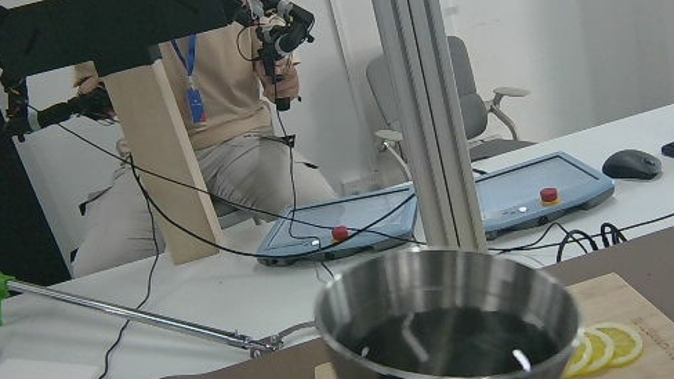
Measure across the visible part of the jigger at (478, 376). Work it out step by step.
Actual span ≈ 7.1 cm
Endpoints: (337, 376), (560, 376)
Apparent span = 560 - 337 = 223 px
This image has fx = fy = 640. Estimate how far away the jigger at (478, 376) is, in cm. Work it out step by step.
Depth = focal length · actual span / apparent span = 640 · 7.1 / 223 = 20.4 cm
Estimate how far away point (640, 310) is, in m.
0.61
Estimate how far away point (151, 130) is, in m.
1.22
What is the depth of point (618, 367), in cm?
54.1
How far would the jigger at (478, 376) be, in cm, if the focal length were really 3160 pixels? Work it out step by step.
Depth = focal length · actual span / apparent span = 3160 · 7.1 / 223 = 100.6 cm
